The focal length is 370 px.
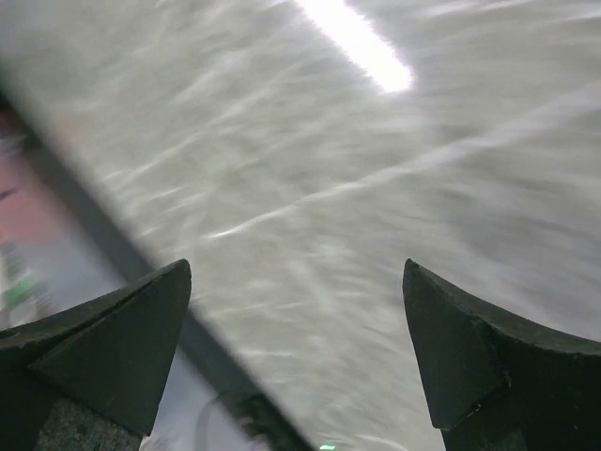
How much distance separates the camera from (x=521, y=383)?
65 mm

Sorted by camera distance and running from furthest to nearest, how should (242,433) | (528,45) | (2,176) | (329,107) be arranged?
(2,176)
(242,433)
(329,107)
(528,45)

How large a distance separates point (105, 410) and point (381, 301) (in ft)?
0.612

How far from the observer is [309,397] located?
1.151 ft

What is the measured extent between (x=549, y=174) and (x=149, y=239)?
36.3cm

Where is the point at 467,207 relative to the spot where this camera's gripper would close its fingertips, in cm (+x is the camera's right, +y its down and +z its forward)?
(8.6, -2.7, 3.8)

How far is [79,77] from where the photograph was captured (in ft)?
1.110

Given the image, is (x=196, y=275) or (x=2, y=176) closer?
(x=196, y=275)

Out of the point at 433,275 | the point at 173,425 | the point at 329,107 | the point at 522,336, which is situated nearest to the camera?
the point at 522,336

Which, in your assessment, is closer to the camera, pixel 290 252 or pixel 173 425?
pixel 290 252

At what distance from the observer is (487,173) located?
0.174m

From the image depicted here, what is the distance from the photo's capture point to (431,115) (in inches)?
6.99

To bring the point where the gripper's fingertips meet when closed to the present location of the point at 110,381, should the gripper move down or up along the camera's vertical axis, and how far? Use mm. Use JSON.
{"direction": "down", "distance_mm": 20}

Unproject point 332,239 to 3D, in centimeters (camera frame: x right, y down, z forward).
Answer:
(1.6, 1.0, 24.7)

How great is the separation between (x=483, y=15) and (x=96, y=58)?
0.304 metres

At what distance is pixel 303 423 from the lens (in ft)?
1.241

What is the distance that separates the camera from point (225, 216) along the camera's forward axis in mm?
302

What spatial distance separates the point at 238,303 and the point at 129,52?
0.757ft

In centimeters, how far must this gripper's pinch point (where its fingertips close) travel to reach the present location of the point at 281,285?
15.6

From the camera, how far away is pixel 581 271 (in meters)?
0.169

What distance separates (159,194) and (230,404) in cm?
28.2

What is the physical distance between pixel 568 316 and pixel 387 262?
0.096m

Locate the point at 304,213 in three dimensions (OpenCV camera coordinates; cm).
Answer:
(-0.2, -0.7, 25.2)

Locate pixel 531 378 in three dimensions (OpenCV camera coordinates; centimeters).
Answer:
(3.8, 2.6, 6.2)

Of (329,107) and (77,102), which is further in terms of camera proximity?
(77,102)

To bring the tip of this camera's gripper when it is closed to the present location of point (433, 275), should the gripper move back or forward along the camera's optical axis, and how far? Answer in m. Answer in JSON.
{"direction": "back", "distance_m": 0.024}

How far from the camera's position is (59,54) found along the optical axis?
0.341 m
